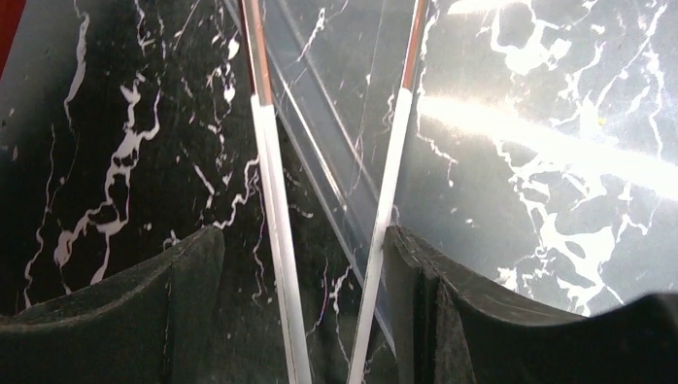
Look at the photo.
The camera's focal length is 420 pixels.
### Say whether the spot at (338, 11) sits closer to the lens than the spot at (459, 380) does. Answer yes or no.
No

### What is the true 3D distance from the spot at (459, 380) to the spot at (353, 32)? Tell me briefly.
Straight-line distance, the spot at (459, 380) to the spot at (353, 32): 0.159 m.

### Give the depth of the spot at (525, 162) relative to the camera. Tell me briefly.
From the viewpoint of this photo, the spot at (525, 162) is 0.177 m away.

